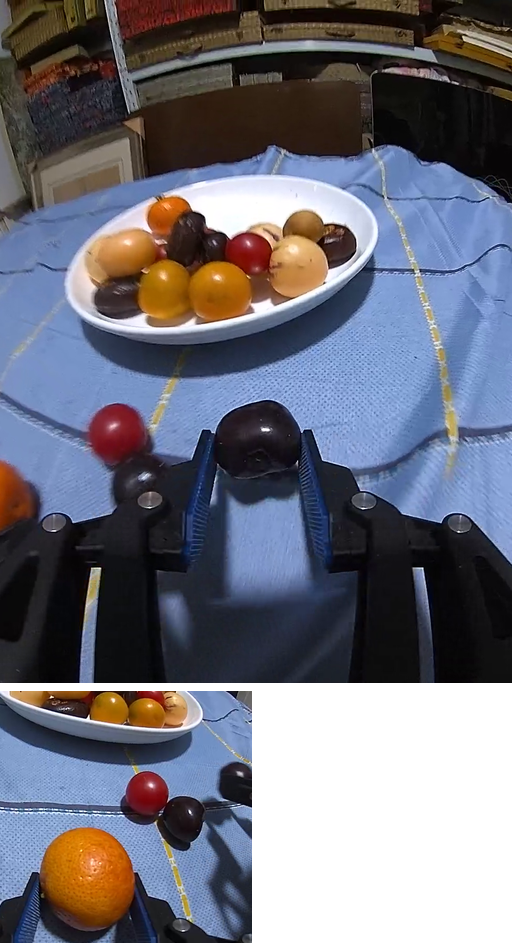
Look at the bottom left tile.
Q: How far is point column 30, row 849 from me, looking through this camera, in metres? Round it. Digits only.
A: 0.13
Q: Say which is nearer to the lens: the white oval dish @ column 99, row 730 or the red fruit @ column 146, row 792.
A: red fruit
Q: Depth reading at the orange @ column 88, row 878, in metres? Round it. Digits only.
A: 0.09
Q: Check the photo: how much farther is point column 109, row 701 than the plum @ column 238, row 769, in metres? Round it. Digits only.
A: 0.03
